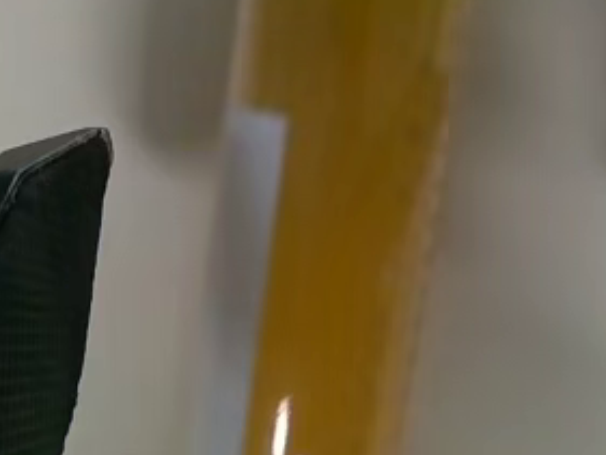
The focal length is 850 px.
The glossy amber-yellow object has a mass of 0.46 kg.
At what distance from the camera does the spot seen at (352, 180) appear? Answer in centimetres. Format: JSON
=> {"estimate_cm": 9.4}
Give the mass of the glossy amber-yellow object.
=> 0.46 kg
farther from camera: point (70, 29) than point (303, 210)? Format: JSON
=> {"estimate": true}
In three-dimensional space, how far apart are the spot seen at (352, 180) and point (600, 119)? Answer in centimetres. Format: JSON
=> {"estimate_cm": 3.6}
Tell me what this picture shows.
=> A blurry, glossy amber-yellow object with a whitish patch along its left side stands out against a pale grey background, with a dark gripper finger at the left edge.
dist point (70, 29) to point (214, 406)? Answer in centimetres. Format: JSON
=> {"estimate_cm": 5.7}
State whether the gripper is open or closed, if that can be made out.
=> Can't tell; only one finger is visible
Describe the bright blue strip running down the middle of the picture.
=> The strip running down the middle is amber-yellow, not blue.
